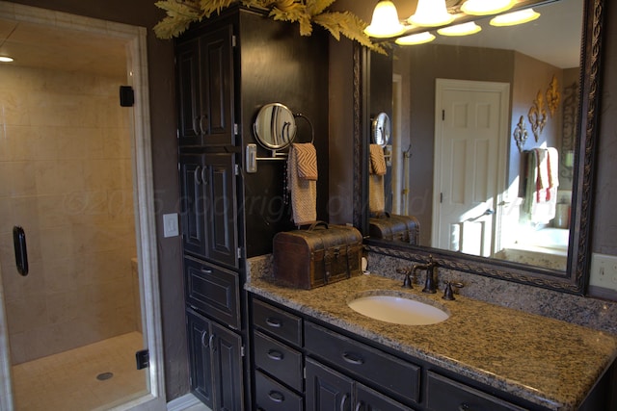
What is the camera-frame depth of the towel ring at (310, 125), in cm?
222.1
